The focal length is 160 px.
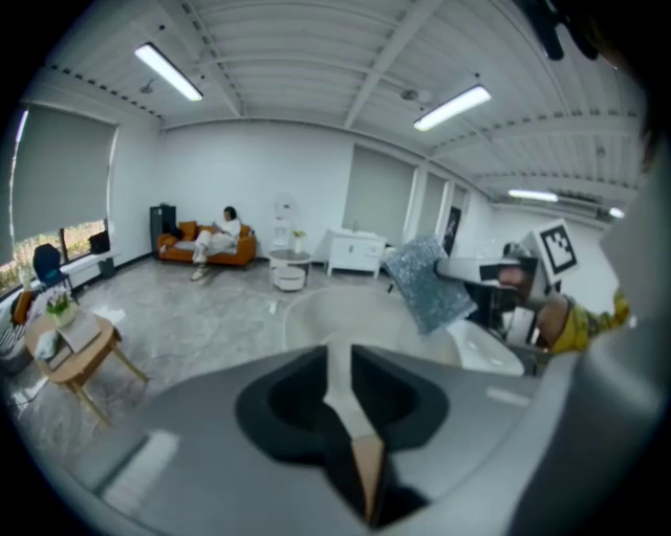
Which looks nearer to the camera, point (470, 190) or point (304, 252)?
point (304, 252)

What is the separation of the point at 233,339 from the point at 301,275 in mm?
1129

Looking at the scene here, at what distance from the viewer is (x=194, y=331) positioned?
3.288 feet

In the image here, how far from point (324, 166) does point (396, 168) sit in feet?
4.952

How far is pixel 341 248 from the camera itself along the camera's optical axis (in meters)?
2.592

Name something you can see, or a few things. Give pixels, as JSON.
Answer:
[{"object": "handle", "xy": [366, 476]}]

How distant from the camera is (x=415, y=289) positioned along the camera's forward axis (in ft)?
0.653

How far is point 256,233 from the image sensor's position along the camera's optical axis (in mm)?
2625

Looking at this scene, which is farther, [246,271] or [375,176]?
[375,176]

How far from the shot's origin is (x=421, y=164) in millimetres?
2811

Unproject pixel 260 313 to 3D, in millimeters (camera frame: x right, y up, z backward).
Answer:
(-748, -461, -1437)

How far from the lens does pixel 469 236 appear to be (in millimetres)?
3518

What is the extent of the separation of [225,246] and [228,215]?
0.563 meters

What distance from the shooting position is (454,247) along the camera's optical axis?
11.827 ft

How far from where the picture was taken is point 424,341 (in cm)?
27.6

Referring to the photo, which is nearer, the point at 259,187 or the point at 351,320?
the point at 351,320

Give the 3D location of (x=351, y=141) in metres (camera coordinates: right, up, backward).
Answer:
(0.280, 2.316, -2.464)

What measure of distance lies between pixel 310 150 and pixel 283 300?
2.525 m
